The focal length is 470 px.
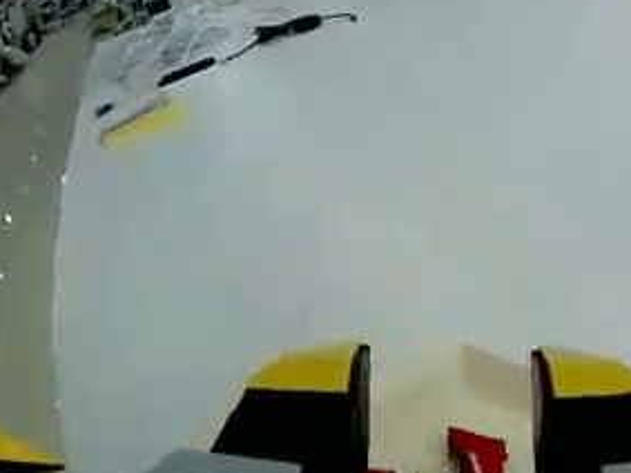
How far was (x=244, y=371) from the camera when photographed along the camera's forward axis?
34.2 centimetres

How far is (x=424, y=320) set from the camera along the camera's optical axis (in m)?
0.333

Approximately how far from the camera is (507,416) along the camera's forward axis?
0.253m

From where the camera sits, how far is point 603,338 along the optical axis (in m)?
0.273

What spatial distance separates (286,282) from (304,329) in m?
0.053

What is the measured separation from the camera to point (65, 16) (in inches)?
226.77

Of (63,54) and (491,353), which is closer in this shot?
(491,353)

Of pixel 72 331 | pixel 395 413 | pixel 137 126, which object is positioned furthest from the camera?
pixel 137 126

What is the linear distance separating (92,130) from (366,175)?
0.542m

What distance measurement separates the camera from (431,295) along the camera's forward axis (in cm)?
34.7

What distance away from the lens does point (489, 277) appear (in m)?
0.341

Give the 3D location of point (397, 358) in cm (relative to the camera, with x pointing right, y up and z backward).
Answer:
(5.3, -8.5, -31.6)

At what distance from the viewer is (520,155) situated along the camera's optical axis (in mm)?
437

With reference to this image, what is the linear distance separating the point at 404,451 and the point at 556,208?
24.8 cm

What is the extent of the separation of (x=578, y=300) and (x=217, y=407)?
27.1 cm

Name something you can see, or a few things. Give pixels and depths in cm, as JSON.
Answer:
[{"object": "tray", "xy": [464, 382], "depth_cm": 27.5}, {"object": "red wrapper", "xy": [473, 465], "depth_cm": 23.2}]

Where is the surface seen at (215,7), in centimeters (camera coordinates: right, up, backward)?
(-28.9, 56.2, -110.1)

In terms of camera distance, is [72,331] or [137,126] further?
[137,126]
